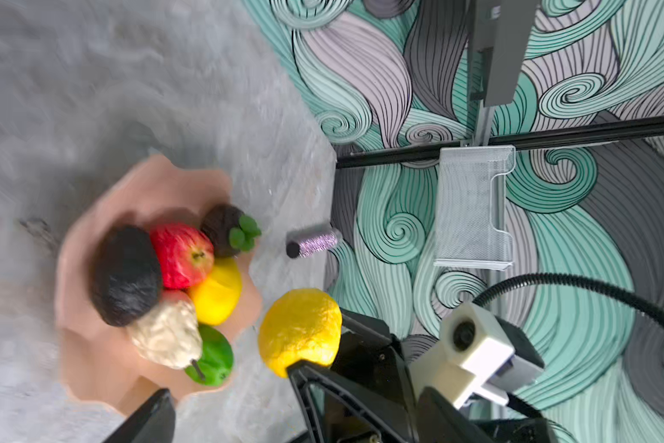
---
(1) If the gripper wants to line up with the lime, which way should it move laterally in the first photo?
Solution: left
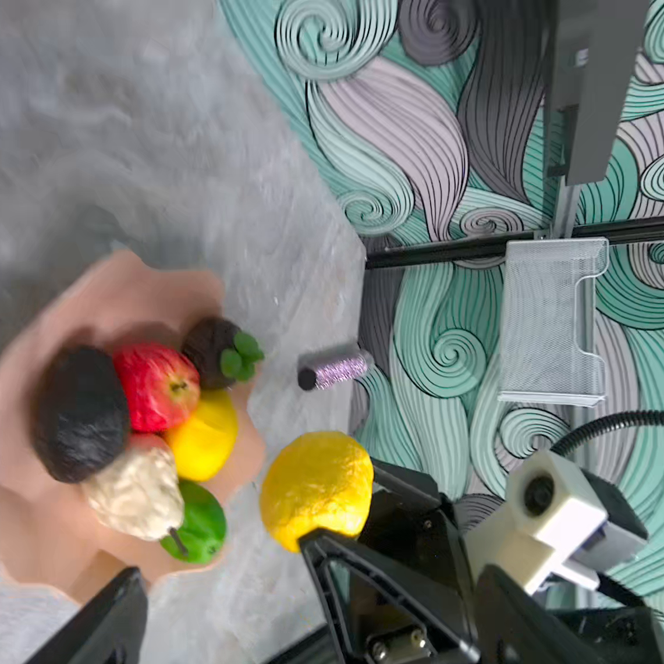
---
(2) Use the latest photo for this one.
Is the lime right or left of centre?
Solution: left
